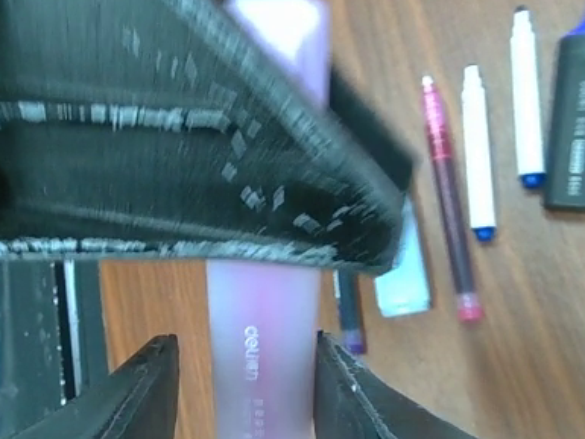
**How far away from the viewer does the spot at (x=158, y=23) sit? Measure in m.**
0.089m

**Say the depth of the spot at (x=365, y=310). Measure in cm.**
29.2cm

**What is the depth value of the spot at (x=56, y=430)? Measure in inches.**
3.2in

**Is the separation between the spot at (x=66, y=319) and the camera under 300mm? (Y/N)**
N

